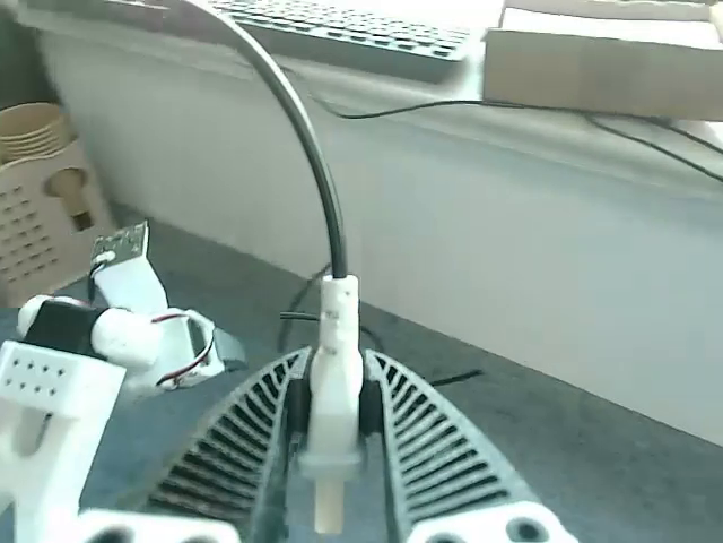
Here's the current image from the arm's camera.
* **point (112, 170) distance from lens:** 0.937 m
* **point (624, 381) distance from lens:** 0.561 m
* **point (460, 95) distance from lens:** 0.522 m
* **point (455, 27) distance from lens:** 0.629 m
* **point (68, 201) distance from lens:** 0.780 m
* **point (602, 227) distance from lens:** 0.495 m
